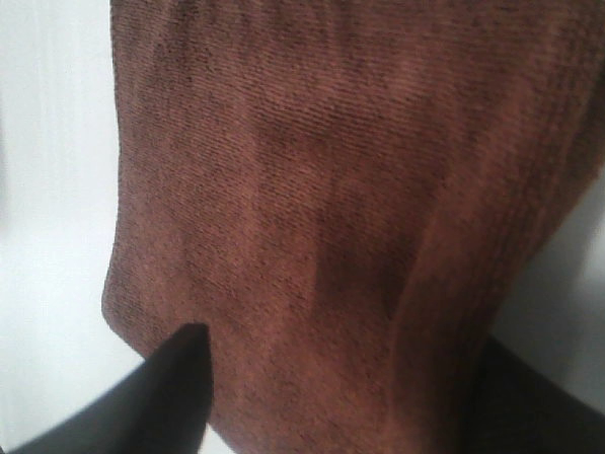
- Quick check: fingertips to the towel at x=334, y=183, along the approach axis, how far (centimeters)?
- 1.3 cm
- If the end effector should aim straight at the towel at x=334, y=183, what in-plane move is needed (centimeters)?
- 0.3 cm right and 3.9 cm up
